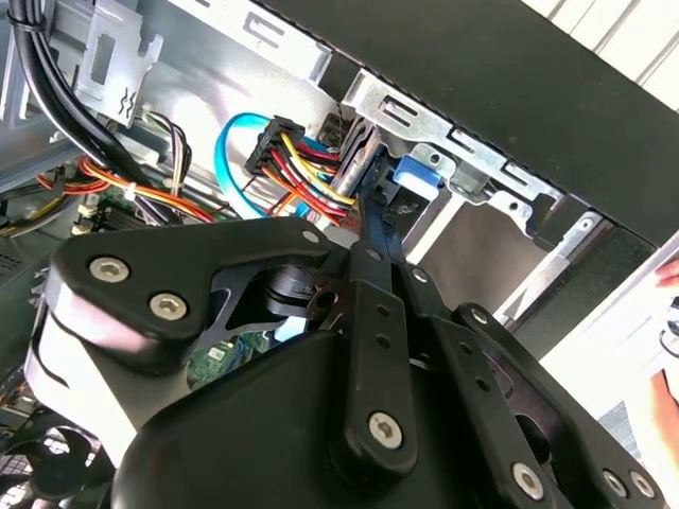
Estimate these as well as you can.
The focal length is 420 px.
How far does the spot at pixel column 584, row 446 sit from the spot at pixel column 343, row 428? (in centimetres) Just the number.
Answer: 5.5
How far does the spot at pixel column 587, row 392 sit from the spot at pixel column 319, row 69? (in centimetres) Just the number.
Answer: 42.8
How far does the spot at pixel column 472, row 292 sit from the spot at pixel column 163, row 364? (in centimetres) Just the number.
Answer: 19.9
